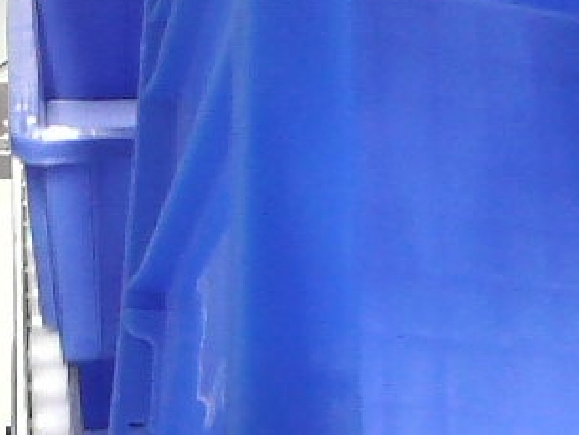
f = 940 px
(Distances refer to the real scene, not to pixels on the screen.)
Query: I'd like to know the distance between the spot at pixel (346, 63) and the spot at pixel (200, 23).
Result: About 0.090 meters
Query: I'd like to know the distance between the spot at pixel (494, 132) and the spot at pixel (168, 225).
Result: About 0.169 meters
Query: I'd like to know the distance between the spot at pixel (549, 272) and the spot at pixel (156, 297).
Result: About 0.144 meters
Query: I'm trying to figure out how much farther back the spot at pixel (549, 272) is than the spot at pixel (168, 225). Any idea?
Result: About 0.113 meters
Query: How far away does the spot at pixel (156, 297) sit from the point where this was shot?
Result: About 0.226 meters
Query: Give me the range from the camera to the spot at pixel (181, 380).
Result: About 0.194 meters
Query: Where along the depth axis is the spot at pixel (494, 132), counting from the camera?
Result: About 0.330 meters
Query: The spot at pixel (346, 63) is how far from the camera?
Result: About 0.118 meters
